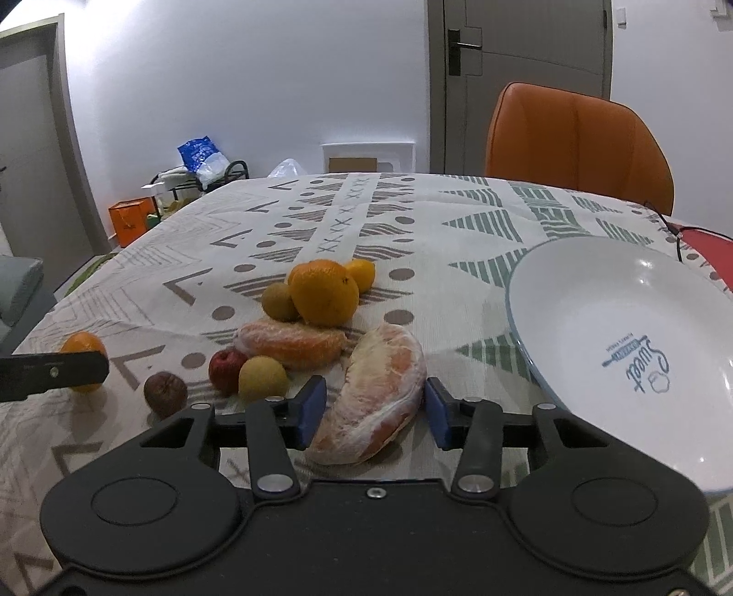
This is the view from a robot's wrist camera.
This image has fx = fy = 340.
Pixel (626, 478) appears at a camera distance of 5 centimetres.
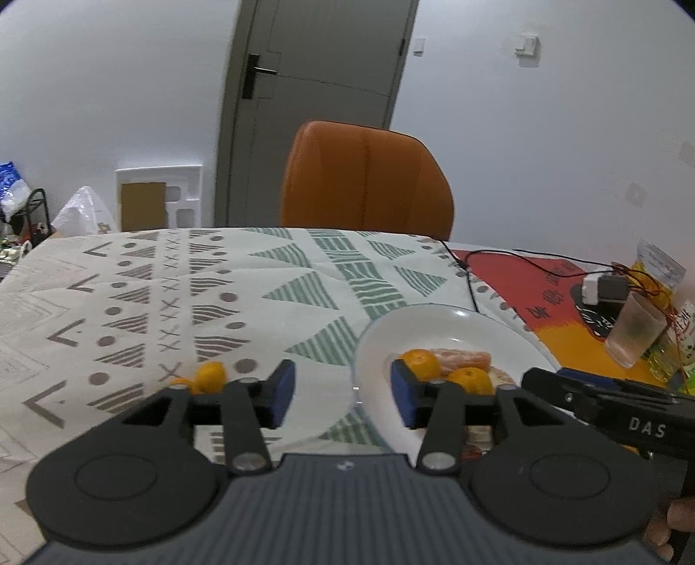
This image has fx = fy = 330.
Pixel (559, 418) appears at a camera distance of 7 centimetres.
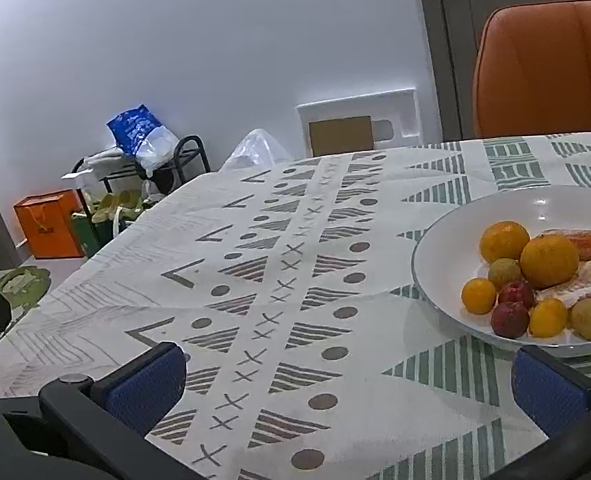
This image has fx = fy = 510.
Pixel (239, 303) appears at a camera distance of 45 centimetres.
